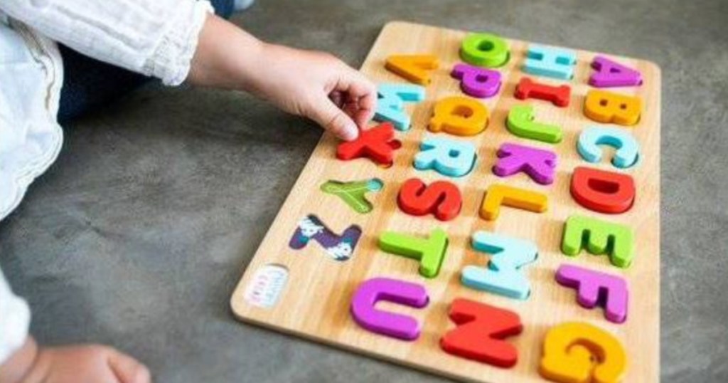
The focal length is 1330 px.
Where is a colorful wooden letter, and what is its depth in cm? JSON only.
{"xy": [482, 333], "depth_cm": 71.7}
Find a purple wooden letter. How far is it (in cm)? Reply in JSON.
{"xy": [385, 317], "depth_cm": 72.1}
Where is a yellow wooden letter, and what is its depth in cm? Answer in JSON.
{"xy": [511, 201], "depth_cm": 79.7}
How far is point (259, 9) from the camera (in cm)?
101.7
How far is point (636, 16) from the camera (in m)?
1.02
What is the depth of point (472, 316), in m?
0.72
